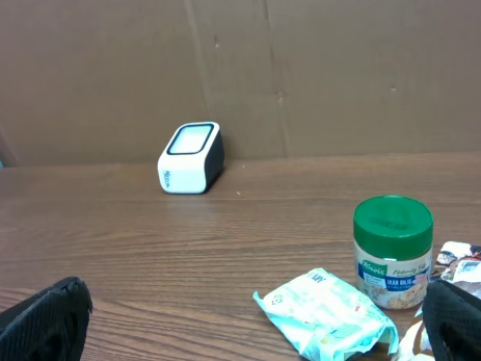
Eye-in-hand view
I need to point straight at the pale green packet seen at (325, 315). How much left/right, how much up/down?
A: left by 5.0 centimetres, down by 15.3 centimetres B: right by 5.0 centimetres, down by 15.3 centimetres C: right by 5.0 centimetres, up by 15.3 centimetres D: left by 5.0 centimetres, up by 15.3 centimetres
B
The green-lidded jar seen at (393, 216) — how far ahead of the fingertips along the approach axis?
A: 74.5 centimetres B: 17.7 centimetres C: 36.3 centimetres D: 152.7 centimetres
B
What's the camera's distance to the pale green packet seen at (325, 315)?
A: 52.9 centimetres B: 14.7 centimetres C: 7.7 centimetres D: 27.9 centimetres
D
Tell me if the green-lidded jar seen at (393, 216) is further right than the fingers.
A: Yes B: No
A
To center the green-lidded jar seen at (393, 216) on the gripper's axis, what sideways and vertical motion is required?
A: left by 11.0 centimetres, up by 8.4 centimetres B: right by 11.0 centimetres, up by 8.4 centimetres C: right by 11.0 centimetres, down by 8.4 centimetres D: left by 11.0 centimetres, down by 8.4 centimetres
C
